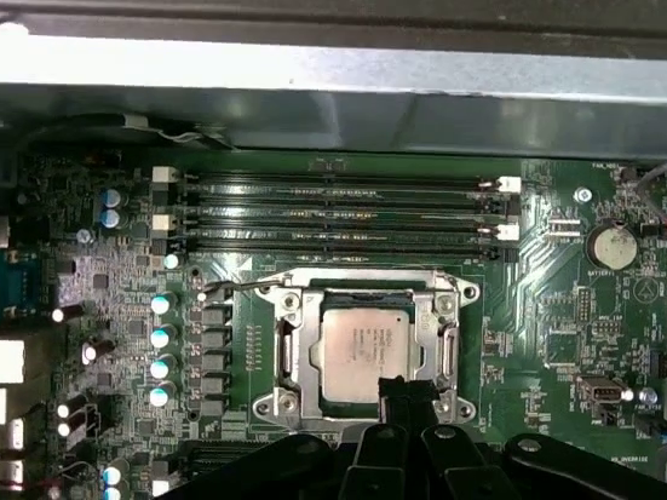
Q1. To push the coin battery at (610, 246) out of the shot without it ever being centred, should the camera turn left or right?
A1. left

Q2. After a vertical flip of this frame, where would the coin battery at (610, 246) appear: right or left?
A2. right

